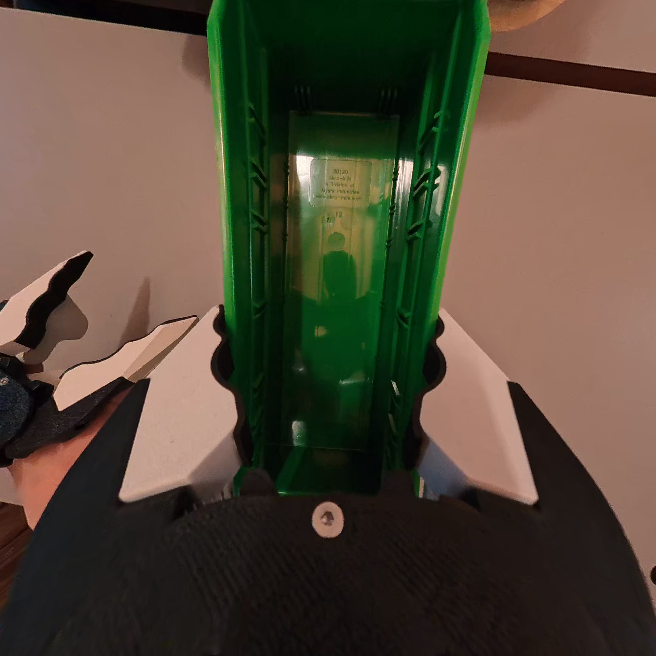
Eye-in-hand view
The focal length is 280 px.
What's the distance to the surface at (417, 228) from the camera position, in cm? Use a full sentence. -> The estimated depth of the surface at (417, 228) from the camera is 13.9 centimeters.
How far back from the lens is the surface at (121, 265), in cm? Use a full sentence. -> Measured from the camera, the surface at (121, 265) is 31.9 centimeters away.
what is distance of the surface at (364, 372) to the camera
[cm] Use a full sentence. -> The photo places the surface at (364, 372) at a depth of 20.2 centimeters.
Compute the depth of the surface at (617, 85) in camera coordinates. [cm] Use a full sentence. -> Along the camera's viewing axis, the surface at (617, 85) is 27.6 centimeters out.
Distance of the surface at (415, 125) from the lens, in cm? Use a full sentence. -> Seen from the camera, the surface at (415, 125) lies at a depth of 15.5 centimeters.
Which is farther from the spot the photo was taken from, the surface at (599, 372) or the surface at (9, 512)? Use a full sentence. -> As for the surface at (599, 372) and the surface at (9, 512), the farther away is the surface at (9, 512).
